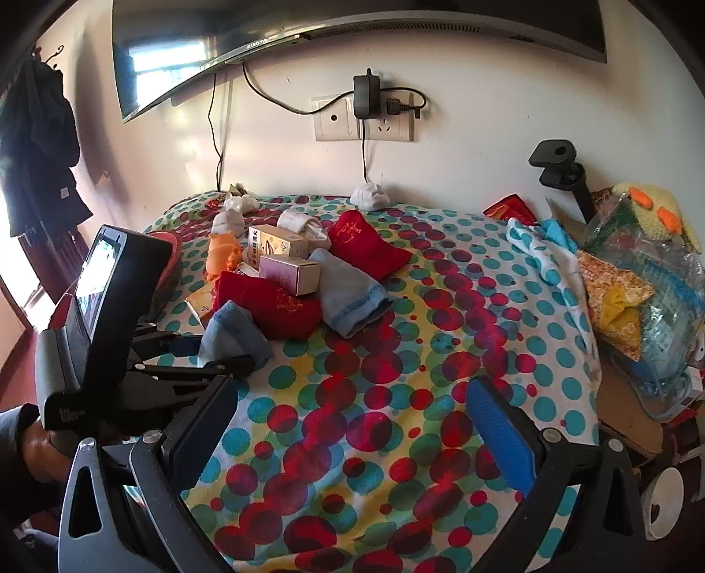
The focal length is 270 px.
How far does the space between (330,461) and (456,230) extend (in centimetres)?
35.1

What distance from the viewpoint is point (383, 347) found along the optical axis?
239mm

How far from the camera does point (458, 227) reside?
0.39 meters

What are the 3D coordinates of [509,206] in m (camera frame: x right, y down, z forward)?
(0.257, -0.152, 0.371)

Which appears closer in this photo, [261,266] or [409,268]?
[261,266]

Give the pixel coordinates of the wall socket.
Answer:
(371, 125)

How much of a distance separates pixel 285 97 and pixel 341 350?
453 millimetres

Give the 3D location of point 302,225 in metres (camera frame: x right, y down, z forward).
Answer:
(-0.061, -0.091, 0.318)

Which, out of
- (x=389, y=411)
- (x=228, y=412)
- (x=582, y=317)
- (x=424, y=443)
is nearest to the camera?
(x=228, y=412)

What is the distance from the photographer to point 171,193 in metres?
0.65

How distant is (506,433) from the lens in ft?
0.24

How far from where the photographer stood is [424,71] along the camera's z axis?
289 millimetres

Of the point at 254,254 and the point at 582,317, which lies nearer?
the point at 582,317

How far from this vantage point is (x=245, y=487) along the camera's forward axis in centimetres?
15.0

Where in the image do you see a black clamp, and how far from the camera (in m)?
(560, 168), 0.246 m

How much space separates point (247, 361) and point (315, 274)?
10.2 cm

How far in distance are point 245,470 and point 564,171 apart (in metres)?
0.49

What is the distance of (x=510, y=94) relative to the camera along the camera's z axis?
0.858 feet

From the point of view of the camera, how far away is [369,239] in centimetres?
30.1
